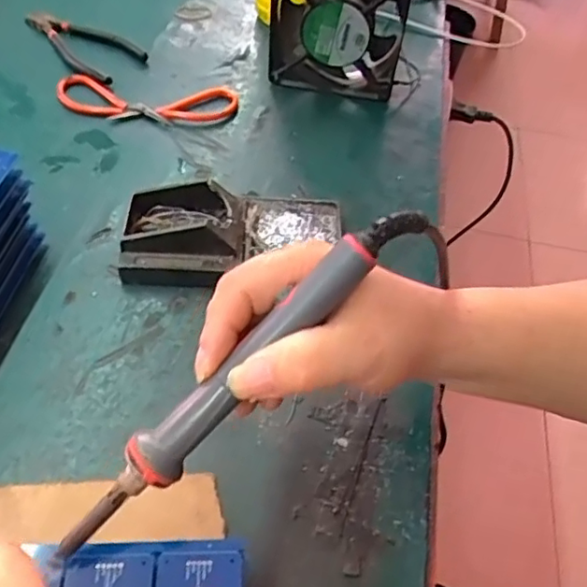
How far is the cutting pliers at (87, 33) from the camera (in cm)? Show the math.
Opposite edges: (25, 17), (146, 64)
True span parallel to the image plane ~ 13.1 cm
Apparent span = sqrt((146 - 25)**2 + (64 - 17)**2) = 130 px
Focal length ~ 610 px
Distance from the camera = focal length * true span / apparent span = 610 * 13.1 / 130 = 61.5 cm
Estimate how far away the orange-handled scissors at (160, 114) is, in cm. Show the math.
Opposite edges: (55, 93), (237, 109)
True span parallel to the image plane ~ 16.9 cm
Apparent span = sqrt((237 - 55)**2 + (109 - 93)**2) = 183 px
Distance from the camera = focal length * true span / apparent span = 610 * 16.9 / 183 = 56.3 cm
